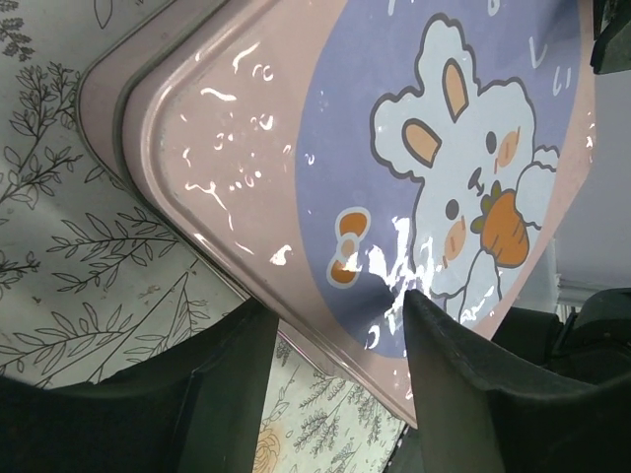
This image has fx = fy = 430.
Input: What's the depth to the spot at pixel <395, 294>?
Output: roughly 14.6 cm
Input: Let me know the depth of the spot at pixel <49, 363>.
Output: roughly 12.5 cm
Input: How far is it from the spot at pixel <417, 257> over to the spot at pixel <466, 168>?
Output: roughly 3.9 cm
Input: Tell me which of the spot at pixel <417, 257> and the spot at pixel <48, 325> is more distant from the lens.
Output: the spot at pixel <417, 257>
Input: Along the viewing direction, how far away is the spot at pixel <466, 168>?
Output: roughly 15.5 cm
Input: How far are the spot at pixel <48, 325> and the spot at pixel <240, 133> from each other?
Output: roughly 8.0 cm
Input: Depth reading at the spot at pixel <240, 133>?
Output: roughly 9.6 cm
